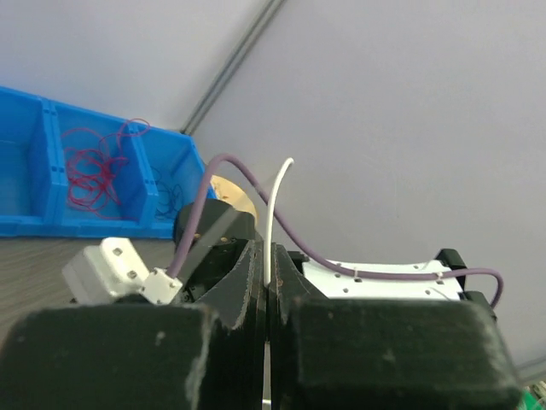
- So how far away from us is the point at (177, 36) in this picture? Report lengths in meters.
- 0.737 meters
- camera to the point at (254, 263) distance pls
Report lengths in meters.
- 0.111 meters
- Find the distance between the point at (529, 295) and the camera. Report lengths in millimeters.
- 679 millimeters
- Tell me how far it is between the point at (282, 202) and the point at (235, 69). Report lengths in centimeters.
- 39.0 centimeters
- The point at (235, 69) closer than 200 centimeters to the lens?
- yes
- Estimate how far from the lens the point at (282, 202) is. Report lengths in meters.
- 0.932 meters
